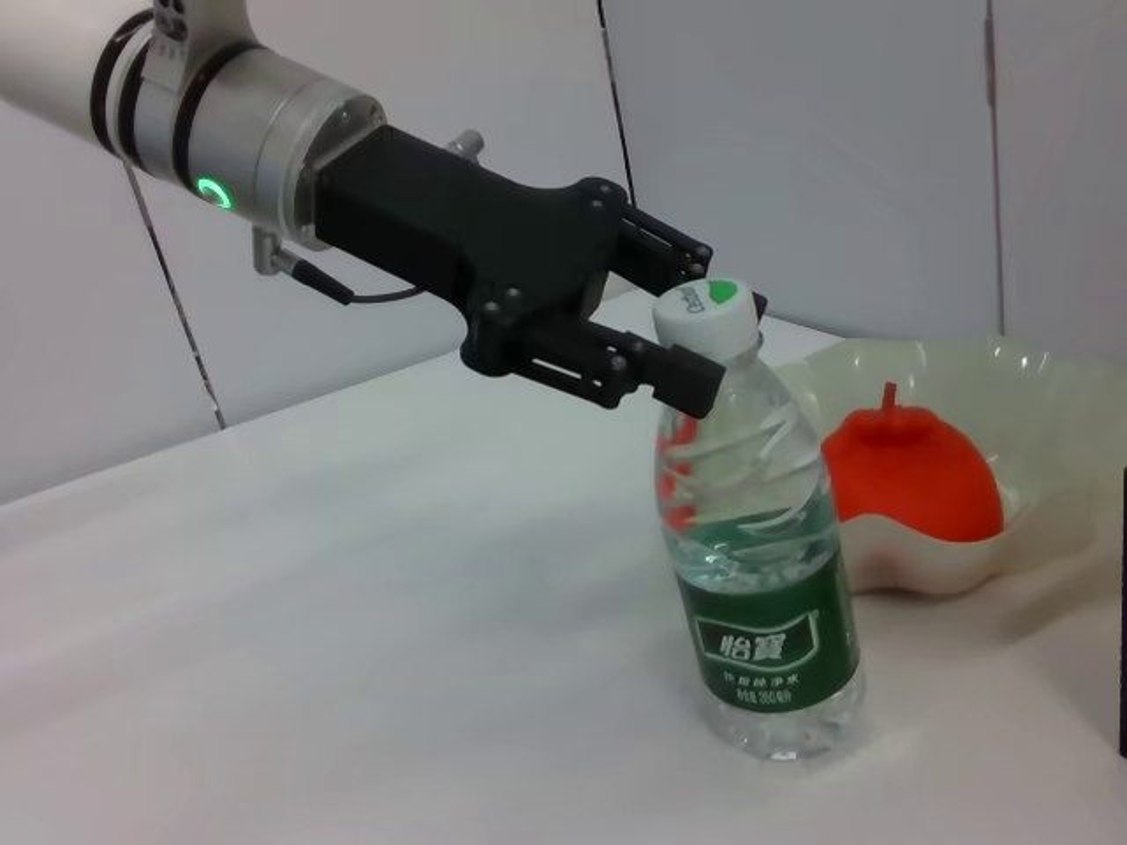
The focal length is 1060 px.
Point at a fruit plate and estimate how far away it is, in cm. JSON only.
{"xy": [1043, 414], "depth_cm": 54.2}
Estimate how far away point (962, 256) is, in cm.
67.2
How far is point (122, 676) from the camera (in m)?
0.543
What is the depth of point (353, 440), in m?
0.785
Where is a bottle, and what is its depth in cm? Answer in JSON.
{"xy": [745, 500], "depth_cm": 36.9}
